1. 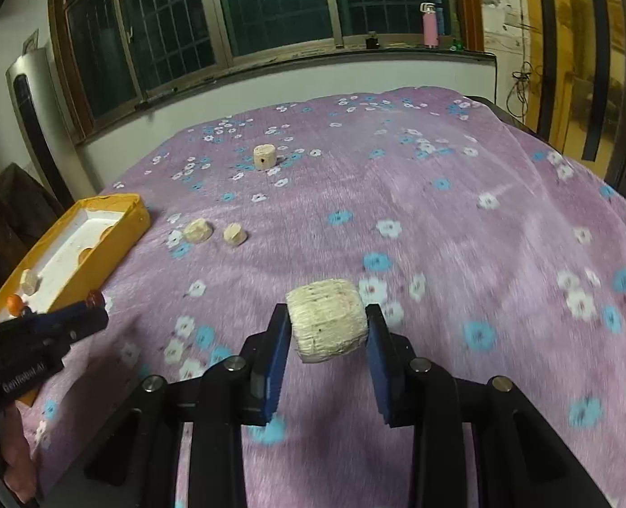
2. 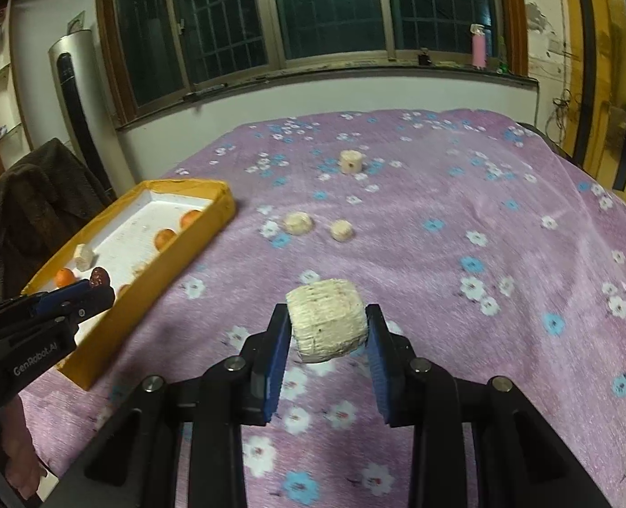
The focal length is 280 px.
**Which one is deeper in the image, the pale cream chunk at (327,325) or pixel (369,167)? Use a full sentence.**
Of pixel (369,167) and the pale cream chunk at (327,325), the more distant from the viewpoint is pixel (369,167).

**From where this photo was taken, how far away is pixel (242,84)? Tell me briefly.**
The camera depth at pixel (242,84) is 49.0 inches.

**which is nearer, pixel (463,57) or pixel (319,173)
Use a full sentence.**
Looking at pixel (463,57) and pixel (319,173), the camera sits closer to pixel (319,173).

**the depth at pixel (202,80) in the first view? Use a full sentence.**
Looking through the camera, pixel (202,80) in the first view is about 45.7 inches away.

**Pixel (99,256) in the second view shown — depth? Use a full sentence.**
The distance between the camera and pixel (99,256) in the second view shown comes out to 13.0 inches.

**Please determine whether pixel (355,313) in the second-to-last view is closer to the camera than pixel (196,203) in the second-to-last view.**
Yes.

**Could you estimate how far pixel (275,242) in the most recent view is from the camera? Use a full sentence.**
The distance between the camera and pixel (275,242) in the most recent view comes out to 11.7 inches.

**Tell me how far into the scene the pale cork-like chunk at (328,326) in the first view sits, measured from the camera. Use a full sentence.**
The distance between the lens and the pale cork-like chunk at (328,326) in the first view is 4.0 inches.

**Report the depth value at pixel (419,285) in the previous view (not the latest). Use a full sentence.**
The distance between the camera and pixel (419,285) in the previous view (not the latest) comes out to 7.1 inches.

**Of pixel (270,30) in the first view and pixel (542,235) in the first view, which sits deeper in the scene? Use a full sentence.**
Ranking pixel (270,30) in the first view and pixel (542,235) in the first view by depth, the farther comes out as pixel (270,30) in the first view.

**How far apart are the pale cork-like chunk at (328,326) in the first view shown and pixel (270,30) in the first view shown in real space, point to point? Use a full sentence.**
Between the pale cork-like chunk at (328,326) in the first view shown and pixel (270,30) in the first view shown, the distance is 60.1 inches.

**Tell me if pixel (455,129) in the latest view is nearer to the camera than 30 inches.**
Yes.

